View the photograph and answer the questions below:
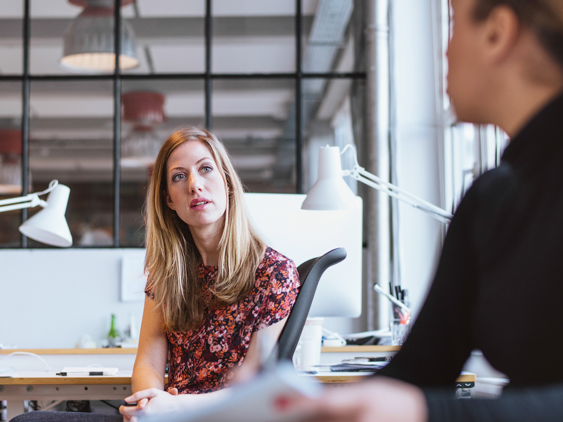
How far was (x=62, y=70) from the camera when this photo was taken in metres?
5.87

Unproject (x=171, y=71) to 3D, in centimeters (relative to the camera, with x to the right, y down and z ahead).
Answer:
(-93, -118, 593)

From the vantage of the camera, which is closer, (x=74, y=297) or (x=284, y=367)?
(x=284, y=367)

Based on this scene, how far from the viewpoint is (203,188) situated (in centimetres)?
222

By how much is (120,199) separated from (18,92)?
1.29 m

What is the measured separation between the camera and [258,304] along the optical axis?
2.06 meters

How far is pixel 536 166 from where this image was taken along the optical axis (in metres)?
0.90

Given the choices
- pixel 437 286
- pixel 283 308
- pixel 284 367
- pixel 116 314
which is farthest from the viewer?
pixel 116 314

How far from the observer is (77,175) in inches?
229

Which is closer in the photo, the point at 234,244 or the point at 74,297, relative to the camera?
the point at 234,244

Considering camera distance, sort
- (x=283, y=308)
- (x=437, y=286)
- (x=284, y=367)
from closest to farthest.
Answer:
(x=284, y=367), (x=437, y=286), (x=283, y=308)

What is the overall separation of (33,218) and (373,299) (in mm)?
2909

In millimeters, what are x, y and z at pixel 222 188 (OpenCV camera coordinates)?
(-191, -74, 2264)

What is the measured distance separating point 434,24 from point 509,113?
16.5 ft

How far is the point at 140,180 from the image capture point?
18.9 feet

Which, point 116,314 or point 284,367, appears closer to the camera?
point 284,367

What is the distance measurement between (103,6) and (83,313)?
8.42 ft

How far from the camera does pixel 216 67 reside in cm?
591

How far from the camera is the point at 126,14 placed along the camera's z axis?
593 centimetres

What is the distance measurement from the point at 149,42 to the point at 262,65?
982mm

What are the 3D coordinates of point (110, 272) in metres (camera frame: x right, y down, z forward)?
(-1.35, 0.48, 5.45)

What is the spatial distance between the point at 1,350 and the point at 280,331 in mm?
1802

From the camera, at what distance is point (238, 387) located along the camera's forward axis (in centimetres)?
57
